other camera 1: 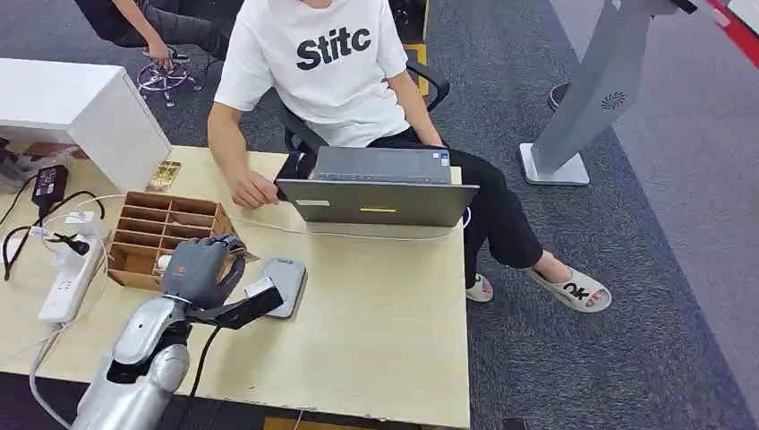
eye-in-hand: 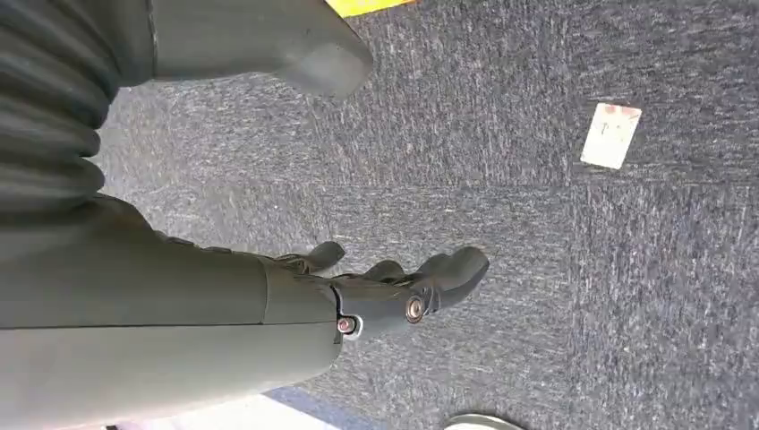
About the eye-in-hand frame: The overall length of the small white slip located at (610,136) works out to 3.5 in.
